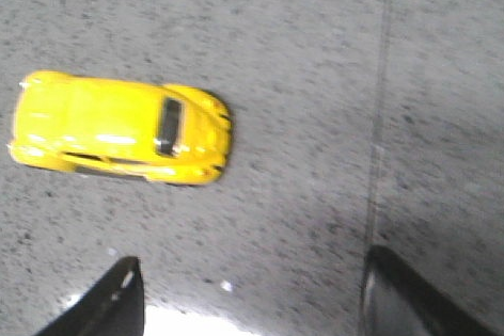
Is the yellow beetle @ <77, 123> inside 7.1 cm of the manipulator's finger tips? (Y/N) N.
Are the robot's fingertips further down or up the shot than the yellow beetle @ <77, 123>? Down.
